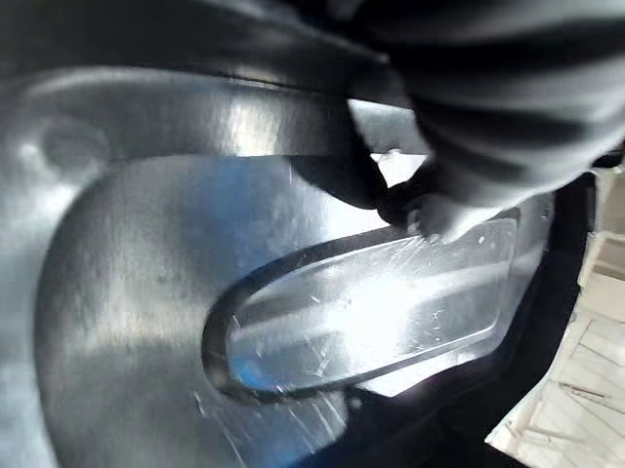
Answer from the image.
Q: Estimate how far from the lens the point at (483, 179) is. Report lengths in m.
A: 0.070 m
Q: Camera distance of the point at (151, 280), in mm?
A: 70 mm
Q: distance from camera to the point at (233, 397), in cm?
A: 10.5 cm
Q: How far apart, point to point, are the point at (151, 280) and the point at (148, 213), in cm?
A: 1.6 cm
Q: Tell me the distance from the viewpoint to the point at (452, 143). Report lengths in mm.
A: 66 mm
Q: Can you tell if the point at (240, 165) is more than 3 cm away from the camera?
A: yes
